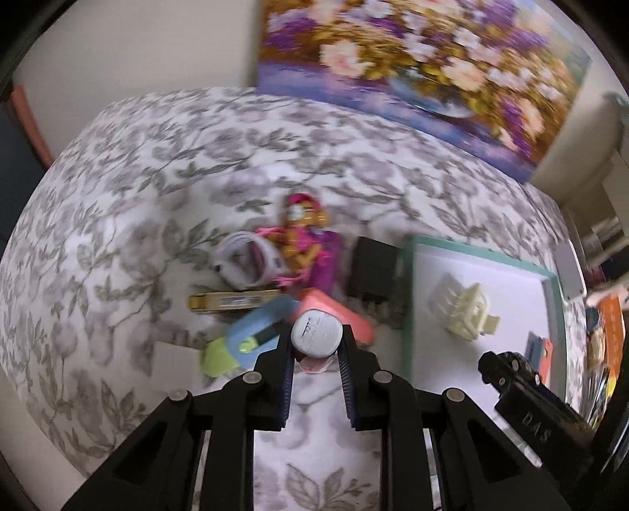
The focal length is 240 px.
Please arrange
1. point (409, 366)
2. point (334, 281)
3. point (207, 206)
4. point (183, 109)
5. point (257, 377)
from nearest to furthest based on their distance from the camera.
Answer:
point (257, 377) → point (409, 366) → point (334, 281) → point (207, 206) → point (183, 109)

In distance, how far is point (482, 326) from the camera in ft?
0.650

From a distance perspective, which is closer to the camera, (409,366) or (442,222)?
(409,366)

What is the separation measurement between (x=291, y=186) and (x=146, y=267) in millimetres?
189

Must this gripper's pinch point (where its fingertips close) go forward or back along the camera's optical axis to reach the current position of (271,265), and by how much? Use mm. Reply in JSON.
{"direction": "forward", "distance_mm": 61}

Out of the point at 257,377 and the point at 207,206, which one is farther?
the point at 207,206

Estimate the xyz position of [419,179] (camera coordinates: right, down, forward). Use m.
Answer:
(0.148, -0.126, 0.296)

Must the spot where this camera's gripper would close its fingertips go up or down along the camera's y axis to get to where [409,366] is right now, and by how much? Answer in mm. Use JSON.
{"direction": "down", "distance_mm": 46}

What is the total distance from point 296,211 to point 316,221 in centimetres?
2.1

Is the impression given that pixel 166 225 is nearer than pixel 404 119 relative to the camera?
Yes

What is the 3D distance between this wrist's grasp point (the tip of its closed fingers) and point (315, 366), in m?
0.023

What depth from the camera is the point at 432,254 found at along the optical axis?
0.246 metres

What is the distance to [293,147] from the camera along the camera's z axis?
0.978ft

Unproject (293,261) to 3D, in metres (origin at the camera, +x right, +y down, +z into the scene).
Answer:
(-0.017, -0.007, 0.200)

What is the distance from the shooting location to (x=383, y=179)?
0.927 feet

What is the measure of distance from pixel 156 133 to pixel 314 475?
520 millimetres

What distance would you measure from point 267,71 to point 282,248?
369 millimetres

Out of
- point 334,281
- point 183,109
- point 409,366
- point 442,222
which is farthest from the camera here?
point 183,109

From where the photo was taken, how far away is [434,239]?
0.743ft

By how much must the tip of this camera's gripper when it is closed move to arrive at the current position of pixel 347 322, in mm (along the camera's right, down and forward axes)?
(28, 7, 58)

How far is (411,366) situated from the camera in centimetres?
17.5

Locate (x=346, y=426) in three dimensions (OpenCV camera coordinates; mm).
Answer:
(29, 136, 178)

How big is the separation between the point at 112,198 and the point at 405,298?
40.0cm

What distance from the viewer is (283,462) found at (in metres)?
0.159

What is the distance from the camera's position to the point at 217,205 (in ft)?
0.824

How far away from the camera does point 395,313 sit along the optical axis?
0.223 metres

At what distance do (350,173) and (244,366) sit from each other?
24.8cm
